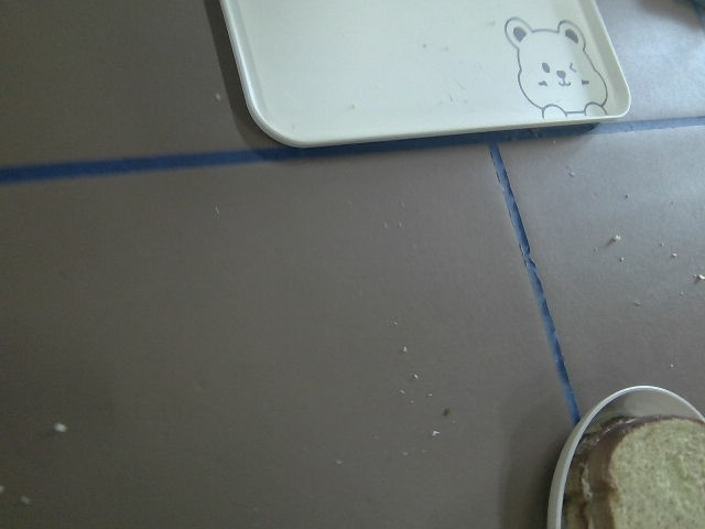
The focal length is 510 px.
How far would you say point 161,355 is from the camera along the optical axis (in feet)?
0.904

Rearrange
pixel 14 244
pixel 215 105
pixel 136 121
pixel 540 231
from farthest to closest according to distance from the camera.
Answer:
1. pixel 540 231
2. pixel 215 105
3. pixel 136 121
4. pixel 14 244

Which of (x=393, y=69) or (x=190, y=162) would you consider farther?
(x=393, y=69)

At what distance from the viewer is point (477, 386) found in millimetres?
355

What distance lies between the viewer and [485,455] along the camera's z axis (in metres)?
0.344

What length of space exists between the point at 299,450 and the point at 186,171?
6.91 inches

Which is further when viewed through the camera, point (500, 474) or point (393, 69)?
point (393, 69)

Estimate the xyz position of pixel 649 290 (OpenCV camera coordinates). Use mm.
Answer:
(261, 20, 451)

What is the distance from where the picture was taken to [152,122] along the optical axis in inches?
11.87

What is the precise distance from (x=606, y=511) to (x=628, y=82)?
0.406 meters

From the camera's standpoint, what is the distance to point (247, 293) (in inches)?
11.90

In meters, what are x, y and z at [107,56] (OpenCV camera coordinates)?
(-0.144, -0.124, 0.300)

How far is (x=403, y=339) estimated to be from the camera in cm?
33.9

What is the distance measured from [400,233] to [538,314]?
0.129 metres

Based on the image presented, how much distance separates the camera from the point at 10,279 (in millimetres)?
255

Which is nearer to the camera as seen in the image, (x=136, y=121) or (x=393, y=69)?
(x=136, y=121)

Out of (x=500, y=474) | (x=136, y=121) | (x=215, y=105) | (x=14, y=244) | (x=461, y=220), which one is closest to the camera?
(x=14, y=244)

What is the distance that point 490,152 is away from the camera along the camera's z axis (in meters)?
0.408

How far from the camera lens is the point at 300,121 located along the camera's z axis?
1.108ft

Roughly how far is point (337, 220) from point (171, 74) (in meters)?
0.136

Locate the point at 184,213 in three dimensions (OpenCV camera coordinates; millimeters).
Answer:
(-98, -31, 297)

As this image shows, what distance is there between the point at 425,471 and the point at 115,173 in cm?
25.8
